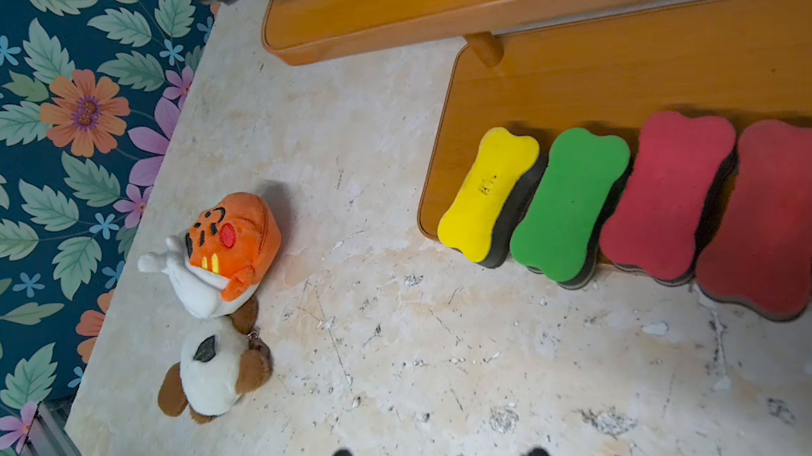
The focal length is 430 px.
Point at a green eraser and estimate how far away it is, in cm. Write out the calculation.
Location: (554, 245)
Edge pixels: (546, 275), (591, 133)
Apparent size = sqrt((591 - 546)^2 + (275 - 133)^2) = 149 px
Actual size: about 6.9 cm
Depth = focal length * actual size / apparent size = 430 * 6.9 / 149 = 19.9 cm
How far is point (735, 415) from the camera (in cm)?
17.7
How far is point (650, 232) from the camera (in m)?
0.186
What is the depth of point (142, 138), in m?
0.632
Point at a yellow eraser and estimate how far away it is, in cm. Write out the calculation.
Location: (490, 199)
Edge pixels: (464, 256), (518, 136)
Apparent size = sqrt((518 - 464)^2 + (256 - 136)^2) = 132 px
Actual size: about 6.8 cm
Depth = focal length * actual size / apparent size = 430 * 6.8 / 132 = 22.2 cm
